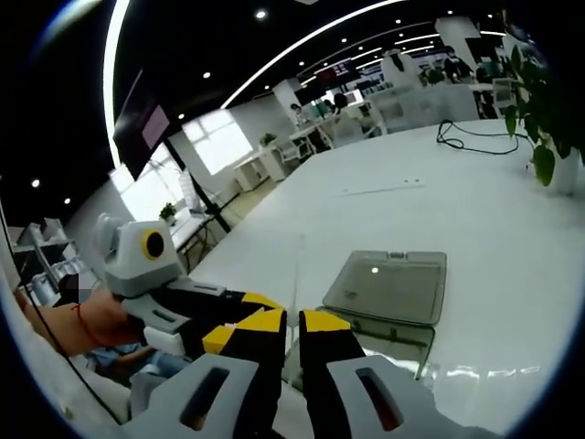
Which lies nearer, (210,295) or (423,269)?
(210,295)

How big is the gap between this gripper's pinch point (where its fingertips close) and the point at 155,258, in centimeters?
13.1

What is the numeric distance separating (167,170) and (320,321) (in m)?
5.155

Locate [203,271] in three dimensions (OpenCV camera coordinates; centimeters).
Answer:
(-32.6, 17.2, 63.7)

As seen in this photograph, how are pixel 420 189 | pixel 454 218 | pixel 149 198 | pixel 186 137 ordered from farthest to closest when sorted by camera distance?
pixel 186 137 > pixel 149 198 > pixel 420 189 > pixel 454 218

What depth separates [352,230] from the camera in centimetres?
41.8

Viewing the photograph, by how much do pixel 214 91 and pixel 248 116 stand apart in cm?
163.7

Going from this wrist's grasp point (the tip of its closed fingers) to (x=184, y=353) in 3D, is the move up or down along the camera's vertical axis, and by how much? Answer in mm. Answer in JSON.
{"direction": "down", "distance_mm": 25}

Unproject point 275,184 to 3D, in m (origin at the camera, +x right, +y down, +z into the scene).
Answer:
(-0.377, -0.856, 4.123)

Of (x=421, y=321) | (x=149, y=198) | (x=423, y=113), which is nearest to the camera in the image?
(x=421, y=321)

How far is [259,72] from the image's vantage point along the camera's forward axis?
367.6cm

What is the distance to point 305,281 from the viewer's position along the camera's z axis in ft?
1.200

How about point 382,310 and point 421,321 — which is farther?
point 382,310

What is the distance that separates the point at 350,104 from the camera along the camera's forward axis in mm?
2291

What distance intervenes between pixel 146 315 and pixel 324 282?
29.3 cm

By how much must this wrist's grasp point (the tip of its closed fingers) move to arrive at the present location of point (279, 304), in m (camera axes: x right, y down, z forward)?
(-0.030, 0.091, 0.222)

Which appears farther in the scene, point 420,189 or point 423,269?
point 420,189

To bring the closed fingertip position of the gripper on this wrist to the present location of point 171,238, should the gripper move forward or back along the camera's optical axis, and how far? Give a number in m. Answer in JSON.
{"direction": "forward", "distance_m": 0.039}

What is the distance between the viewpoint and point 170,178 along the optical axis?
13.126 feet

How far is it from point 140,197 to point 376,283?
5.049m

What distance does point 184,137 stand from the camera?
4191 mm

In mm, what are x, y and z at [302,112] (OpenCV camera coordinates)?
(201, -2469, 3768)

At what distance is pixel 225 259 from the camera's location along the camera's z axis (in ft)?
2.045

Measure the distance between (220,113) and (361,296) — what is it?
606.4cm

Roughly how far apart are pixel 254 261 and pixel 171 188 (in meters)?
4.626

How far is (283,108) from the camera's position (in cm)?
550.0

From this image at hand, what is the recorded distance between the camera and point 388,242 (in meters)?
0.331
